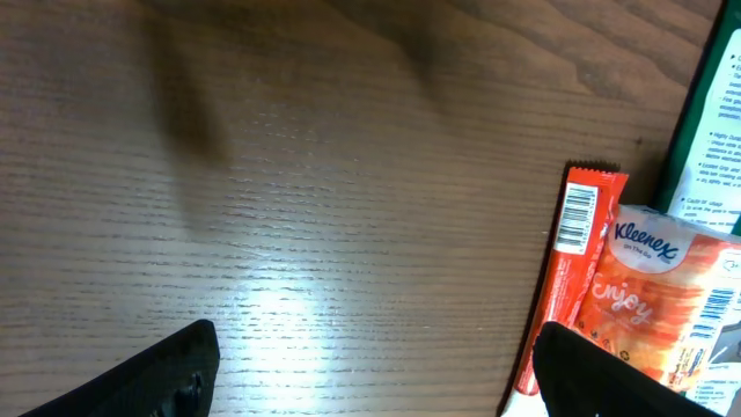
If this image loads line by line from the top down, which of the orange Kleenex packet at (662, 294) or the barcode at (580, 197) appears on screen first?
the barcode
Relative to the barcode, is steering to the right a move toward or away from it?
toward
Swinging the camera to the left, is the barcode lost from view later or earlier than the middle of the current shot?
earlier
